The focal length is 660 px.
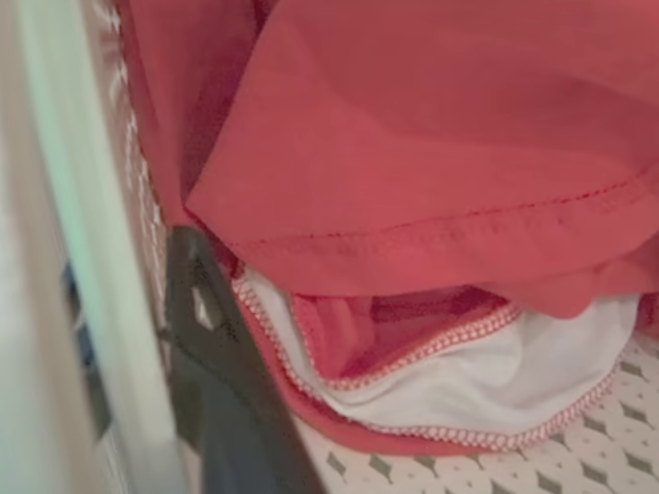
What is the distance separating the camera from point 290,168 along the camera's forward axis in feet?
0.462

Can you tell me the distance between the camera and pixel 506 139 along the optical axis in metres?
0.146

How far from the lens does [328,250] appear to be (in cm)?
15.2

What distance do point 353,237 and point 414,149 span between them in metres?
0.023

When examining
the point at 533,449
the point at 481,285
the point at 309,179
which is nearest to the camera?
the point at 309,179

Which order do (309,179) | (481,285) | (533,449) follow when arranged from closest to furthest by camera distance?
1. (309,179)
2. (481,285)
3. (533,449)

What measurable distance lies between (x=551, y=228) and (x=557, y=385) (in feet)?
0.174

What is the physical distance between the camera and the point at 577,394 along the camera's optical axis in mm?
196

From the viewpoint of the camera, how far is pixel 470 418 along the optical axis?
18.3cm

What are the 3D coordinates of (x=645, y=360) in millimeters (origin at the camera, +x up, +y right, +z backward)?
(-30, 85, -211)

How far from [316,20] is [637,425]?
0.142 metres

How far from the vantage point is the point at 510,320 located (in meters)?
0.182

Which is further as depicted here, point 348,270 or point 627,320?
point 627,320

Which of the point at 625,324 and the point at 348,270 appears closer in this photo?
the point at 348,270

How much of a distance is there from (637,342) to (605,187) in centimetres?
7.3

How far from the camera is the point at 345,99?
135mm

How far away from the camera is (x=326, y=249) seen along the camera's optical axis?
0.152 meters

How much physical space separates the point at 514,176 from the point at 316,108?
0.047 metres

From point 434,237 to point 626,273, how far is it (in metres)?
0.059

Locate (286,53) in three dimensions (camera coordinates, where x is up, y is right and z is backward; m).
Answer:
(0.038, -0.008, -0.128)

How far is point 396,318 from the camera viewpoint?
17.3 cm

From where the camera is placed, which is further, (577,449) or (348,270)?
(577,449)

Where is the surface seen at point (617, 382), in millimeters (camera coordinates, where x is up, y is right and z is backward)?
(-36, 76, -207)
